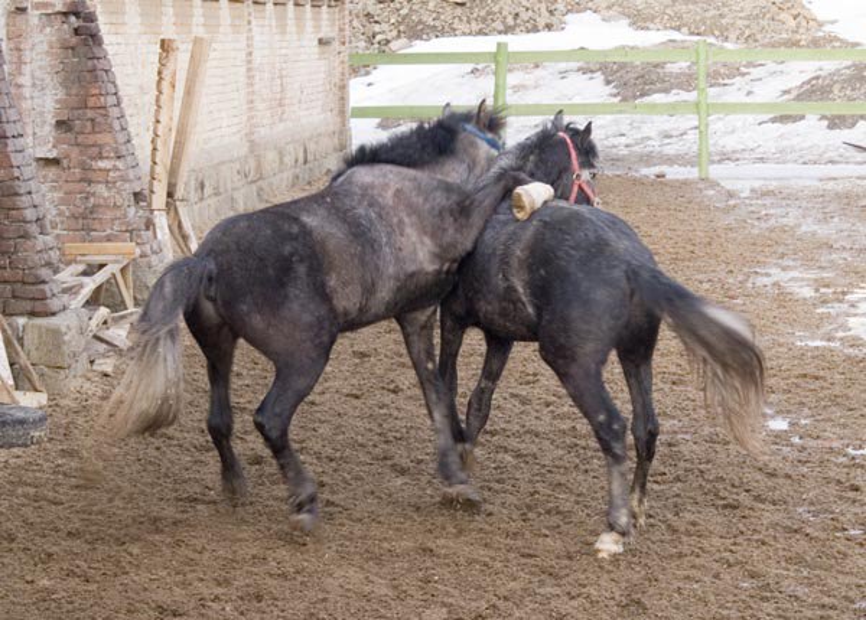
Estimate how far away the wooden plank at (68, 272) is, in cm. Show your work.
Edge pixels: (58, 280), (84, 264)
Real size: about 19.8 cm
Apparent size = sqrt((84 - 58)^2 + (280 - 264)^2) = 31 px
Focal length: about 2340 px
Distance = focal length * real size / apparent size = 2340 * 19.8 / 31 = 1494.6 cm
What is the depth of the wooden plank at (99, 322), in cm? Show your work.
Edge pixels: (107, 307), (86, 333)
Real size: about 21.2 cm
Apparent size = sqrt((107 - 86)^2 + (333 - 307)^2) = 33 px
Distance = focal length * real size / apparent size = 2340 * 21.2 / 33 = 1503.3 cm
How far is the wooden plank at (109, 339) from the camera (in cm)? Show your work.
Edge pixels: (93, 337), (128, 339)
Real size: about 22.1 cm
Apparent size = sqrt((128 - 93)^2 + (339 - 337)^2) = 35 px
Distance = focal length * real size / apparent size = 2340 * 22.1 / 35 = 1477.5 cm
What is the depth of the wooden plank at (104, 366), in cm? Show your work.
Edge pixels: (91, 366), (116, 366)
Real size: about 15.0 cm
Apparent size = 116 - 91 = 25 px
Distance = focal length * real size / apparent size = 2340 * 15.0 / 25 = 1404.0 cm
